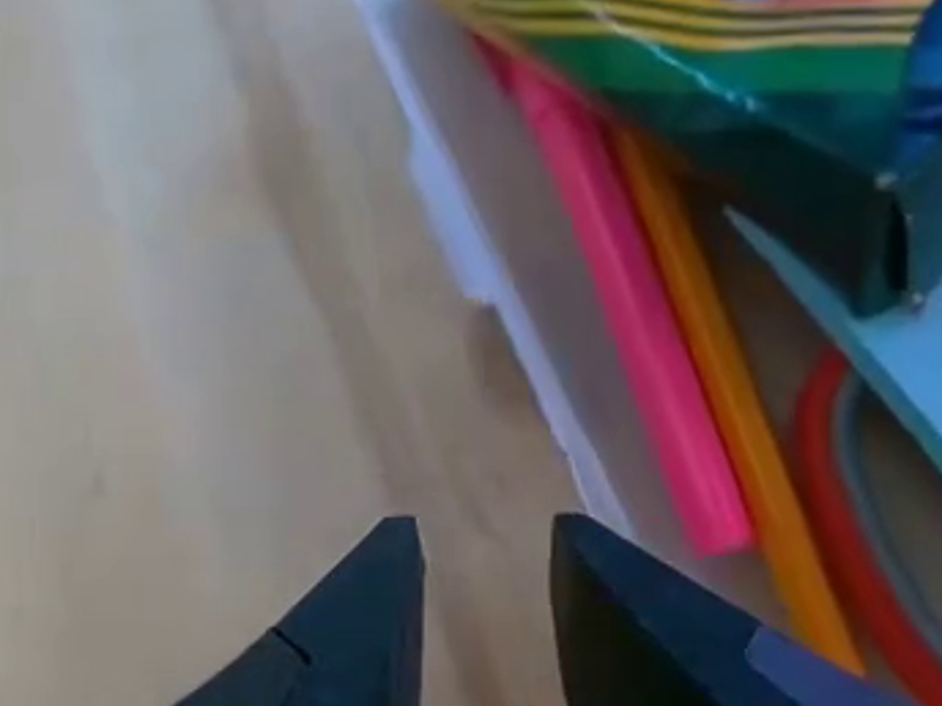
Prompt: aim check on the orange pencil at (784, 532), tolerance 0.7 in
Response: no

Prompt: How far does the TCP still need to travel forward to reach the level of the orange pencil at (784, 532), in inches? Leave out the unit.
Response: 0.4

